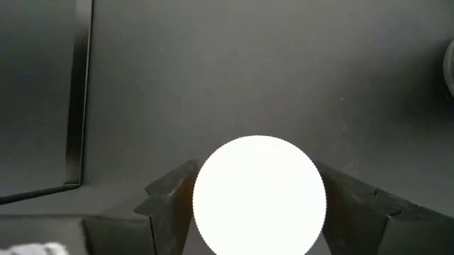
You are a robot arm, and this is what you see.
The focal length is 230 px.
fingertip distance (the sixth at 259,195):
3.5 cm.
